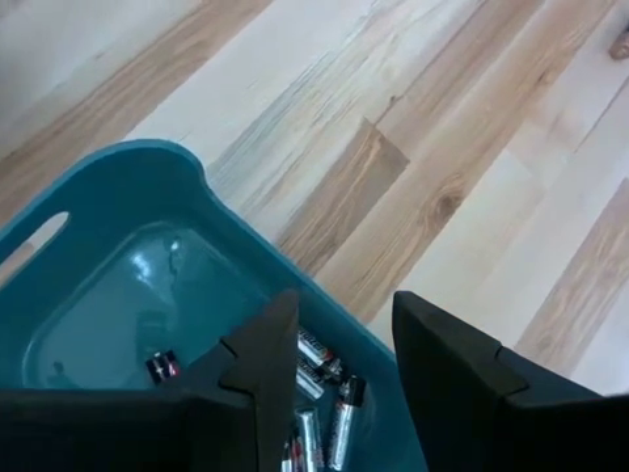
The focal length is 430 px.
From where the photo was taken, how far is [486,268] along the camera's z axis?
0.915 ft

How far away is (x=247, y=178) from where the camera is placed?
0.247 m

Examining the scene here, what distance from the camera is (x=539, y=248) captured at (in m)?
0.291

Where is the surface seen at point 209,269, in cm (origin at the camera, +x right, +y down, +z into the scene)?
(-5.8, 1.8, 23.3)

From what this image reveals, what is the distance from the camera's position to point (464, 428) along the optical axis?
2.68 inches

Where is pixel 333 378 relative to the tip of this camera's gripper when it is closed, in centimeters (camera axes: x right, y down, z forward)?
(0.2, 5.8, 12.2)

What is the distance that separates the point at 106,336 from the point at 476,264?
224mm

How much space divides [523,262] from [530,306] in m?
0.029

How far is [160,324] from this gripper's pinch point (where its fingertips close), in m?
0.148

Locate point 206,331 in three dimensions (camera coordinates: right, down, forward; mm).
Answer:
(-59, 52, 229)

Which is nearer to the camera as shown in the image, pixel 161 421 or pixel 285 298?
pixel 161 421

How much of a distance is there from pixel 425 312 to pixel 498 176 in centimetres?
23.1

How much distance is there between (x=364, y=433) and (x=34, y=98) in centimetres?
25.5

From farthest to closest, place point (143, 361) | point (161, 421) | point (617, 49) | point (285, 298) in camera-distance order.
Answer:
1. point (617, 49)
2. point (143, 361)
3. point (285, 298)
4. point (161, 421)

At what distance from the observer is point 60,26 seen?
231mm

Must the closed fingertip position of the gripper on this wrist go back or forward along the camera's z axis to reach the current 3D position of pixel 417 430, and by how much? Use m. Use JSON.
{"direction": "back", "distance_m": 0.021}

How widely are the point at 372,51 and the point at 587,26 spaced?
182 millimetres

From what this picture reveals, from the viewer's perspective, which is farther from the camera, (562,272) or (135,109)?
(562,272)

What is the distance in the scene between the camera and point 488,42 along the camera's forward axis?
0.301 metres

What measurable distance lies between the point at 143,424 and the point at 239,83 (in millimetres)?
244

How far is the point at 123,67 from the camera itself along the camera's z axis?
0.237 metres

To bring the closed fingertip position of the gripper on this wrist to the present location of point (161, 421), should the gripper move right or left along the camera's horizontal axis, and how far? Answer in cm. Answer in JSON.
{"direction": "left", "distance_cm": 2.1}

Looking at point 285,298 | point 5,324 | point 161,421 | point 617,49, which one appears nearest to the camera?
point 161,421

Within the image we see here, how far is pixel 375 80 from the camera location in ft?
0.903

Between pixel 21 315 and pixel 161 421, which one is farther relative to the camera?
pixel 21 315

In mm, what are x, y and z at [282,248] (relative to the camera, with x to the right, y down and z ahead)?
(-19, 7, 248)

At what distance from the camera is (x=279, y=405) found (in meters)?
0.077
